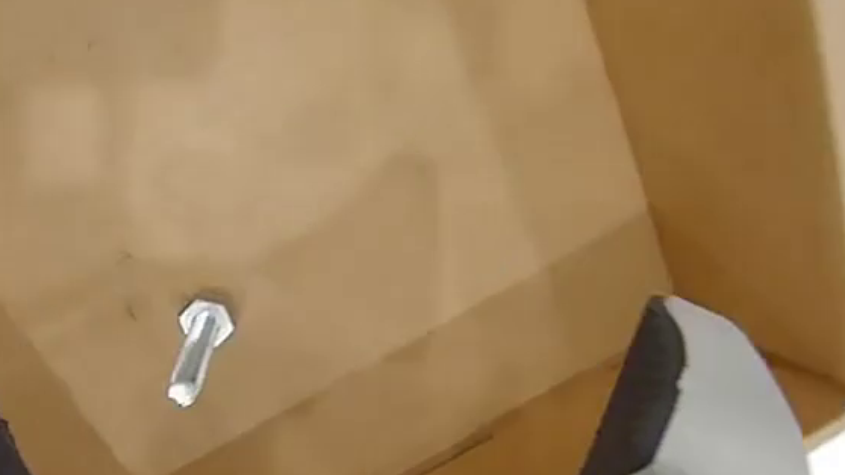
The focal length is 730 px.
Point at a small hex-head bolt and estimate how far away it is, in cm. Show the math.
Position in the image: (197, 350)
Edges: (166, 396), (218, 300)
Apparent size = √((218 − 166)² + (396 − 300)²) = 109 px
Physical size ≈ 3.1 cm
Distance = focal length × physical size ÷ apparent size = 730 × 3.1 ÷ 109 = 20.8 cm
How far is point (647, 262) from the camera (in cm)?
22.2
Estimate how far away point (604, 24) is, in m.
0.189
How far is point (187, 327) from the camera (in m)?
0.203
